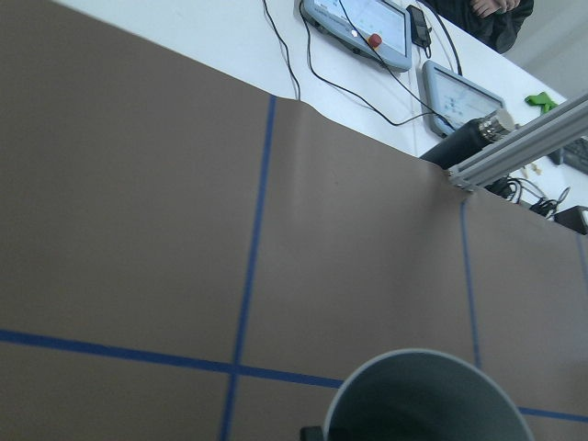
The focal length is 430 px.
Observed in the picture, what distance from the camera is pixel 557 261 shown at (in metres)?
0.873

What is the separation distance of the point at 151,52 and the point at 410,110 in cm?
63.8

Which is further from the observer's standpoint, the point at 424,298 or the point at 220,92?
the point at 424,298

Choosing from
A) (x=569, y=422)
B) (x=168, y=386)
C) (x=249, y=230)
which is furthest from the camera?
(x=569, y=422)

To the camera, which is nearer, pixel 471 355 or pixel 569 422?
pixel 471 355

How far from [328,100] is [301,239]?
413 millimetres

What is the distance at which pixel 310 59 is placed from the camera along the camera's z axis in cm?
89.4

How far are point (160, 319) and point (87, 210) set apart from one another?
0.135 meters

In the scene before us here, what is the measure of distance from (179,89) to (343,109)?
413 mm

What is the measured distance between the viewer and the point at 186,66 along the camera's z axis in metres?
0.583

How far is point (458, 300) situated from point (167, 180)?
47.7 cm

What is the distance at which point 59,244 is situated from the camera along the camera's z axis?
416 millimetres

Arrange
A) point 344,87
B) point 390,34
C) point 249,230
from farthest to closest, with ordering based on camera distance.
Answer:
1. point 390,34
2. point 344,87
3. point 249,230

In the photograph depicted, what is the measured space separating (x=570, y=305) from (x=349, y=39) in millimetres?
714

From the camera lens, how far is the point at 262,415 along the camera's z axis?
17.81 inches

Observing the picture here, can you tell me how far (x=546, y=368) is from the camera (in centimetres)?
72.4

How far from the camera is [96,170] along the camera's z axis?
0.464 meters

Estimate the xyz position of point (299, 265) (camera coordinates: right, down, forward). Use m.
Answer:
(0.006, 0.054, 0.550)

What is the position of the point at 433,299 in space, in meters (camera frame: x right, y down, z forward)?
(0.210, 0.117, 0.648)

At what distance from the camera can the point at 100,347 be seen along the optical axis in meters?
0.400

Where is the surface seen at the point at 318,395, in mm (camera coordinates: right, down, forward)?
(28, 199, 494)

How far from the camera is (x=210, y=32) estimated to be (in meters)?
0.779

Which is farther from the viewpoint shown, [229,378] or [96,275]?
[229,378]
